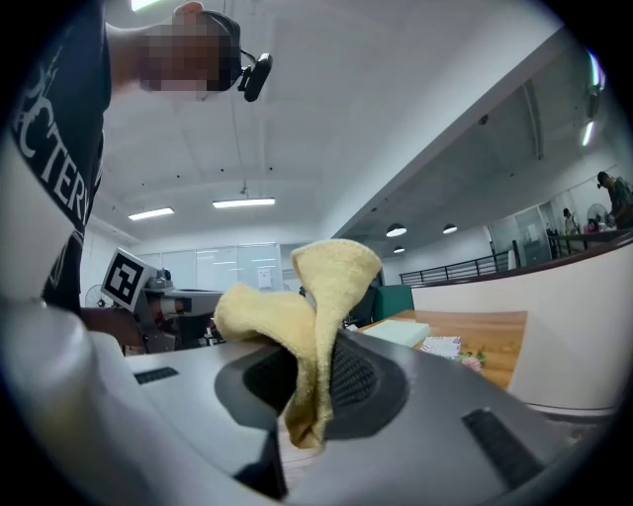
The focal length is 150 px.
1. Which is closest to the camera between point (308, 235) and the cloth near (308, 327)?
the cloth near (308, 327)
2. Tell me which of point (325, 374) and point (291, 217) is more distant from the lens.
point (291, 217)
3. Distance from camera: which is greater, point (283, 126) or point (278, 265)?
point (278, 265)
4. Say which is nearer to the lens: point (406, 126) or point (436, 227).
point (406, 126)
